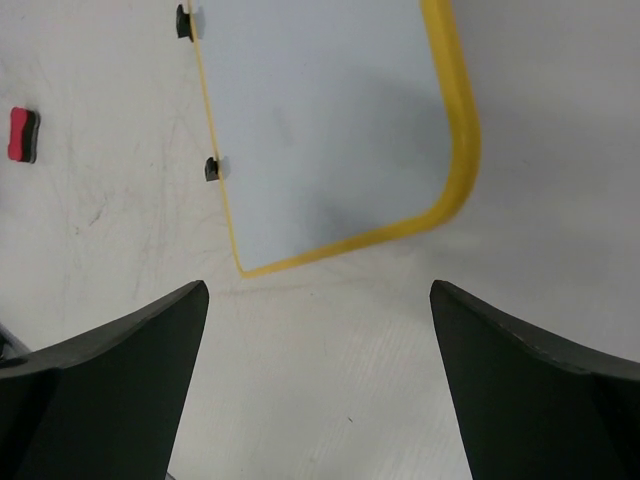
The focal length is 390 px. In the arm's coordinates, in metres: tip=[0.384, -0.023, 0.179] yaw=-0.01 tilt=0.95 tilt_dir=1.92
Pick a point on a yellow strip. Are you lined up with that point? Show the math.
Yellow strip: at (412, 225)
Spot straight below the gripper: (417, 264)
Offset right in the picture ~ 0.037 m
Offset up in the picture ~ 0.024 m
Picture right, in the arm's axes = (cos(yaw), sin(yaw)) = (cos(-0.01), sin(-0.01)) = (1.000, -0.010)
Picture up, in the arm's axes = (-sin(yaw), cos(yaw)) = (0.010, 1.000)
Move = offset right * picture right + offset up * picture up = 0.037 * (1.000, -0.010) + 0.024 * (0.010, 1.000) = (0.037, 0.024) m
Goal = tip + move = (0.384, -0.023) + (0.037, 0.024) = (0.421, 0.001) m
Length of the move = sqrt(0.037**2 + 0.024**2) = 0.044 m
Lined up (within 0.02 m)? 0.044 >= 0.02, so no
